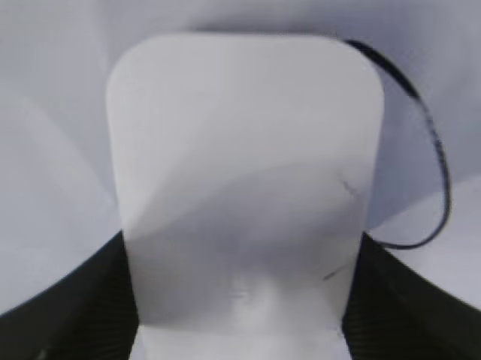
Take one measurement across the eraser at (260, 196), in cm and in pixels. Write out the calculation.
True size ≈ 6.1 cm
Opposite edges: (118, 196), (369, 196)
Apparent size = 369 − 118 = 251 px
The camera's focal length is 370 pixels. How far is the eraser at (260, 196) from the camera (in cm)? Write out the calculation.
Depth = focal length × true size ÷ apparent size = 370 × 6.1 ÷ 251 = 9.0 cm
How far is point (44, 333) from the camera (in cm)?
6.5
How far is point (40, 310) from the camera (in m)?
0.07
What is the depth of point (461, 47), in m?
0.10
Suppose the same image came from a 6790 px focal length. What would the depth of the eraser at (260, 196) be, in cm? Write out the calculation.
Depth = focal length × true size ÷ apparent size = 6790 × 6.1 ÷ 251 = 165.0 cm
